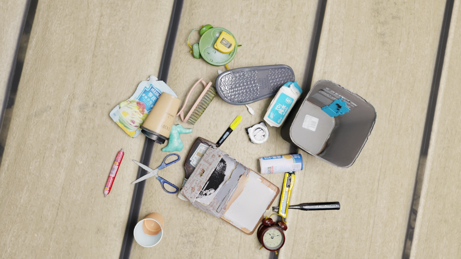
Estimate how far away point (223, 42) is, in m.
0.96
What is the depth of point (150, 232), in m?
0.92
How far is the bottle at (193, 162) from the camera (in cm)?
101.1
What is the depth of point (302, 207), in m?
1.03
